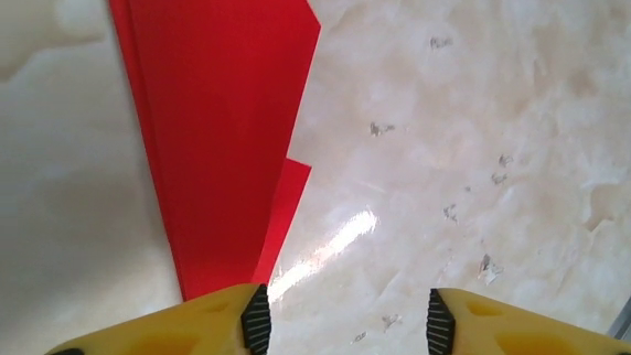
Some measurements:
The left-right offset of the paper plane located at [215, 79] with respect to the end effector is 4.5 cm to the left.
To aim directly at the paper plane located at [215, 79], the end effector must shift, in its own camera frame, up.
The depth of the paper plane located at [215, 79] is 14.6 cm.
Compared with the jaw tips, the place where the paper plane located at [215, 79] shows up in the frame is higher.
